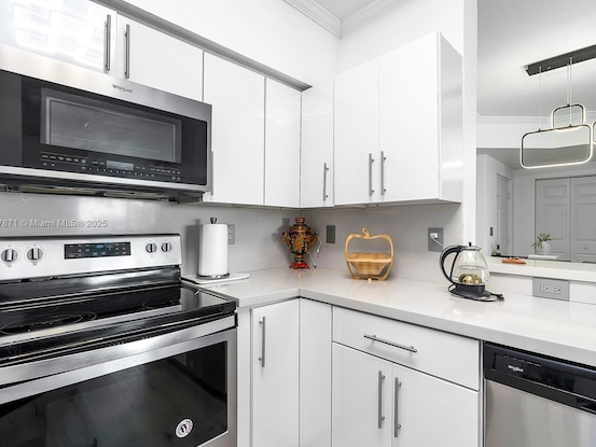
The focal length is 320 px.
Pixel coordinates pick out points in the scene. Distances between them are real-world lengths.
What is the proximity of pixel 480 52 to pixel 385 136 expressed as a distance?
183 centimetres

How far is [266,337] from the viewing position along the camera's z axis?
1.37 m

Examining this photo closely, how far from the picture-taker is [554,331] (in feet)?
2.95

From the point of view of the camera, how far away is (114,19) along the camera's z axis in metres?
1.31

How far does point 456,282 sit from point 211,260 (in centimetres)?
119

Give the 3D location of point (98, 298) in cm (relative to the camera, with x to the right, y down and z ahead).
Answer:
(-81, 31, 133)

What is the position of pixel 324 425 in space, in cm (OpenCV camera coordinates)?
(12, 92, 142)

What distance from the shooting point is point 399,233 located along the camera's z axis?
6.09 feet

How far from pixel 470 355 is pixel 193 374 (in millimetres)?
942

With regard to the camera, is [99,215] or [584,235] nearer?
[99,215]

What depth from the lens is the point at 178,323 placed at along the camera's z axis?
109 centimetres

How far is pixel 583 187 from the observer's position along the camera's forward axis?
523 centimetres

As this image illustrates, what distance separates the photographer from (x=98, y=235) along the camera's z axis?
4.78 feet

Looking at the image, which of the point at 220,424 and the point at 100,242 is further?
the point at 100,242

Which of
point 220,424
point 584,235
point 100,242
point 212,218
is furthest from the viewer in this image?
point 584,235

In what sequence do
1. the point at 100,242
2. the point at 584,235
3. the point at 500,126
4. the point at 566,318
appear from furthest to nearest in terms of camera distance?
1. the point at 584,235
2. the point at 500,126
3. the point at 100,242
4. the point at 566,318

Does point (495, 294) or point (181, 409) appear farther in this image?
point (495, 294)

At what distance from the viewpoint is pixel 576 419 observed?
79 cm

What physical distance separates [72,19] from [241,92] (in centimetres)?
73

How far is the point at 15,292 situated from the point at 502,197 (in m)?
6.41

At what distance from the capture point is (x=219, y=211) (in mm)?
1939

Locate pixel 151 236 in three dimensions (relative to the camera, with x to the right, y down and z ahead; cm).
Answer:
(-71, 6, 158)

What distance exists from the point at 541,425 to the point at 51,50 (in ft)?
6.55
